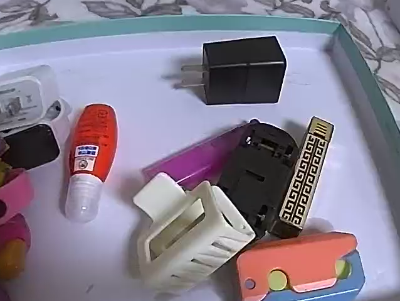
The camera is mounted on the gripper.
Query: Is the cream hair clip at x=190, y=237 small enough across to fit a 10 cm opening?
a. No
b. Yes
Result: b
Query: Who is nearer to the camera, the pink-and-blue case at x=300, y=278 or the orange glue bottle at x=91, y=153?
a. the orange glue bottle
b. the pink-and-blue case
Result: b
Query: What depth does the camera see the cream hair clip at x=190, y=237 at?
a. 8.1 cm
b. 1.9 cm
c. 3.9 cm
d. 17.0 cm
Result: d
